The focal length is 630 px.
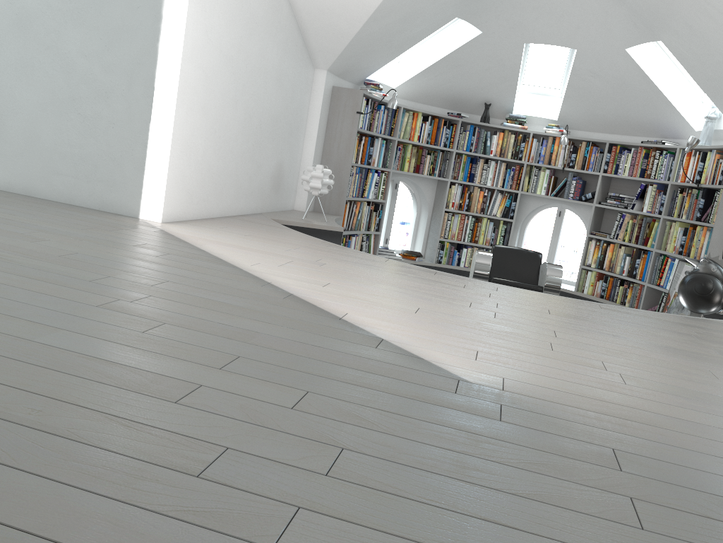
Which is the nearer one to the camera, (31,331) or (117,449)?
(117,449)

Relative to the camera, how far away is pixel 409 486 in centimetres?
124

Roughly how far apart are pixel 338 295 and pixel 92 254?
1.14 metres

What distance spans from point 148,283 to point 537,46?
2002 cm

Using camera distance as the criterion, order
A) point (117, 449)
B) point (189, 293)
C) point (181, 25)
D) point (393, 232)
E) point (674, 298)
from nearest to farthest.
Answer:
1. point (117, 449)
2. point (189, 293)
3. point (181, 25)
4. point (674, 298)
5. point (393, 232)

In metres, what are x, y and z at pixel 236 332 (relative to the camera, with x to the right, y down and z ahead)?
(-0.41, 0.26, 2.04)

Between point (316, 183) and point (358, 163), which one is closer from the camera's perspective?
point (316, 183)

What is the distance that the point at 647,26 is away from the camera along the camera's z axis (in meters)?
5.97

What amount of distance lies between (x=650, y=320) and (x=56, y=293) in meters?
3.06

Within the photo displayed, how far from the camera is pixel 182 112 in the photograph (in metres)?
4.14

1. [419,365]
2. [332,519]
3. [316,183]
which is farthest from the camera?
[316,183]

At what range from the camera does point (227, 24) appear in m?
4.49

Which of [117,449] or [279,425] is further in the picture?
[279,425]

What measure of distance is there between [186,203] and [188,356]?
2.84m

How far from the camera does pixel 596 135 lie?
26.2 feet

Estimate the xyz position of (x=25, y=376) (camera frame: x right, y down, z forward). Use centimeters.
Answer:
(-77, 28, 144)

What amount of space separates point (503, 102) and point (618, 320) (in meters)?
5.17

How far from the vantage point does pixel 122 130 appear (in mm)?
4143

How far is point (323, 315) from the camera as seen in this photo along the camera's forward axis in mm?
2448

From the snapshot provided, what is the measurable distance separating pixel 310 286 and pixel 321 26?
141 inches

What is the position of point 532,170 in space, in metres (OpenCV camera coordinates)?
(2.21, -1.06, 8.08)

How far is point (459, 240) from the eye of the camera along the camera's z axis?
8225 millimetres

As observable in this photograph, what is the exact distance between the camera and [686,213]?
667 centimetres
